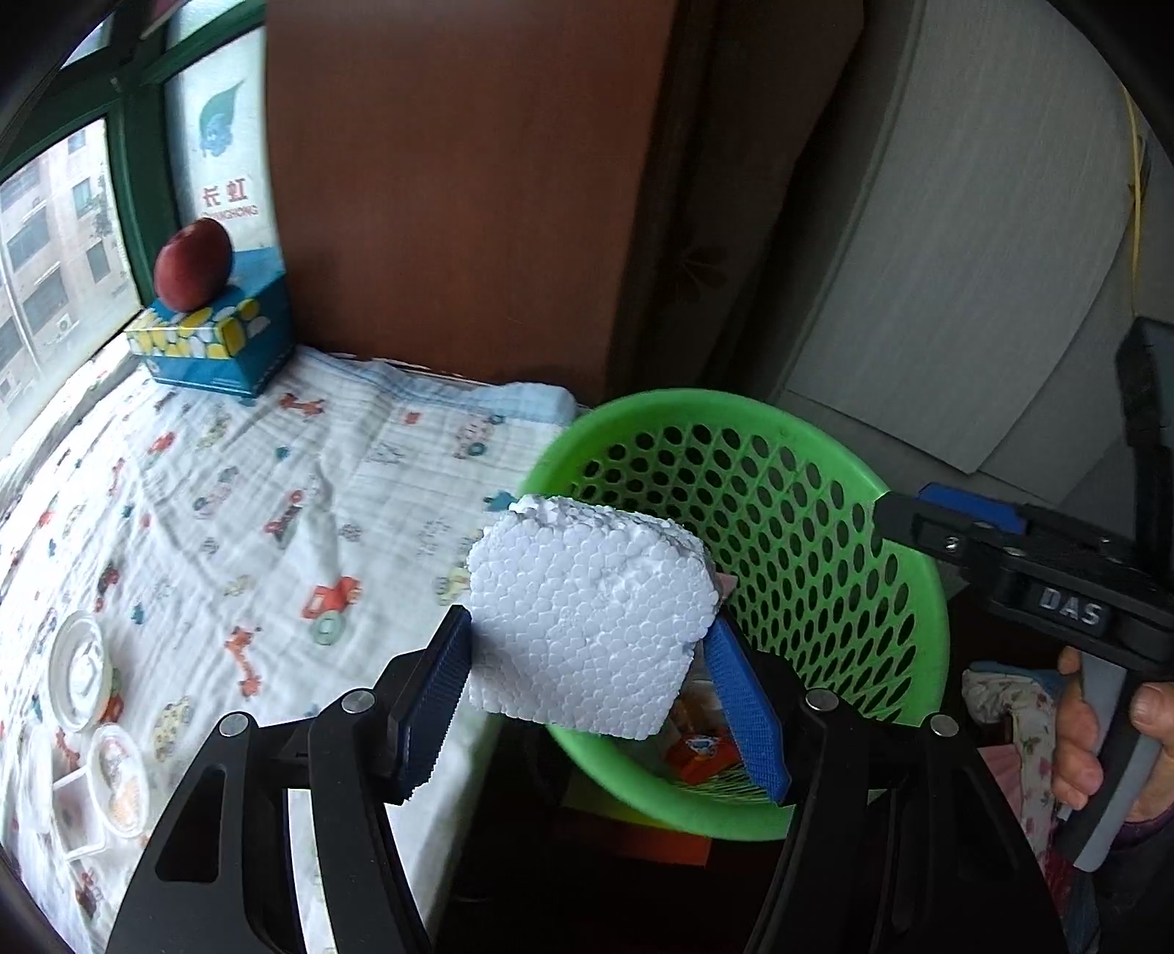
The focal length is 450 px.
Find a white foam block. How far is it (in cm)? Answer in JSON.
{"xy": [588, 617], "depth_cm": 10.7}
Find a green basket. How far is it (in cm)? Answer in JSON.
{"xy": [861, 475], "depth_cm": 27.9}
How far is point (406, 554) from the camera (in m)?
0.251
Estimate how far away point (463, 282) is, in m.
0.288
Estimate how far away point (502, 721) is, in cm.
20.9
